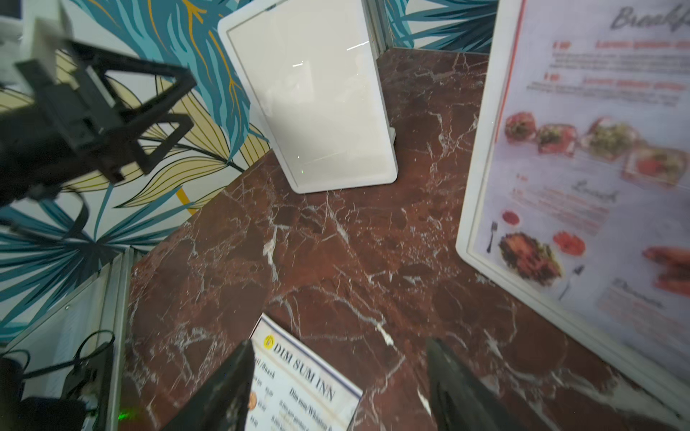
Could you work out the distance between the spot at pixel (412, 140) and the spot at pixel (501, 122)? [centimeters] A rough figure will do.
That's roughly 22 centimeters.
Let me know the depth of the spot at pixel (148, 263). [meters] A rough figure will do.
It's roughly 0.46 meters from the lens.
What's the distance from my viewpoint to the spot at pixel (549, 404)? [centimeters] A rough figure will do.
16 centimeters, roughly.
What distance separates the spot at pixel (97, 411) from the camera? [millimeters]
Somewhere near 295 millimeters.
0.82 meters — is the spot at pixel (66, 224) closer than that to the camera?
Yes.
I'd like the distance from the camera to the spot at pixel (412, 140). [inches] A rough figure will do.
It's about 14 inches away.
